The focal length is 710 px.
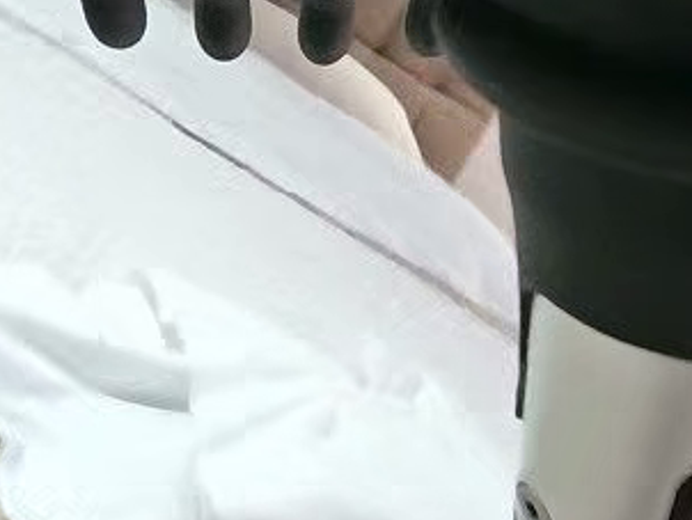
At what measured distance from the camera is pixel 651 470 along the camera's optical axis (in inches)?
2.78

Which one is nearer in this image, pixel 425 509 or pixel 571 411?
pixel 571 411

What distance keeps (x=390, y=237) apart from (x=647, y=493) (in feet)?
2.095

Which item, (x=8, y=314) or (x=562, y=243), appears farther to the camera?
(x=8, y=314)

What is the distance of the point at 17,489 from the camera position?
0.171 meters

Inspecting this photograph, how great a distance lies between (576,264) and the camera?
6.5 cm

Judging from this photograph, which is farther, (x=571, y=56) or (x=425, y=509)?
(x=425, y=509)

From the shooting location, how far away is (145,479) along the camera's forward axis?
0.192 m

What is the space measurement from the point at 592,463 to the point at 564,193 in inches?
1.09

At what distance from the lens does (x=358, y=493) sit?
8.28 inches

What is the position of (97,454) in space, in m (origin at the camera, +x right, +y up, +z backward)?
(-0.067, -0.052, -0.193)

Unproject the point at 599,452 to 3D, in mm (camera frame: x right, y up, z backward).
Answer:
(24, -18, -72)

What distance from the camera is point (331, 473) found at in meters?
0.213

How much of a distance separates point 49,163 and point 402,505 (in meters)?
0.232

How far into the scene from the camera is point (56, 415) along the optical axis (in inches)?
7.70

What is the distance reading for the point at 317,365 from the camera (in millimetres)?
262

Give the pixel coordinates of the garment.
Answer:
(271,498)

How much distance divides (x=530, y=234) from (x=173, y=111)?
515 millimetres
